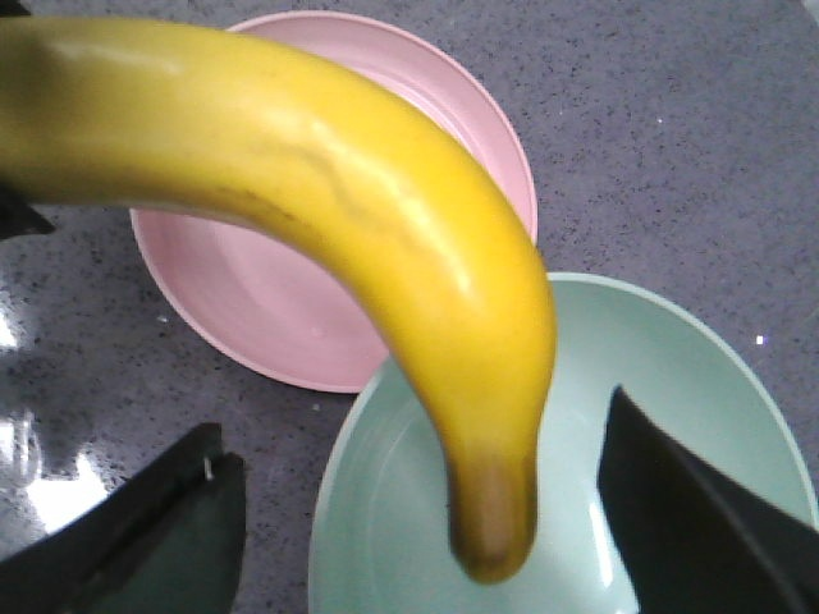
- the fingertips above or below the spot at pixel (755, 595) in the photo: above
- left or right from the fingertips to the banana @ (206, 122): left
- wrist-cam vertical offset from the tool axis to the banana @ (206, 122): up by 0.059 m
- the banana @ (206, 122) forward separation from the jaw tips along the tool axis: 0.026 m
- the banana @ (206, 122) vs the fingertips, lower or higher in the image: higher
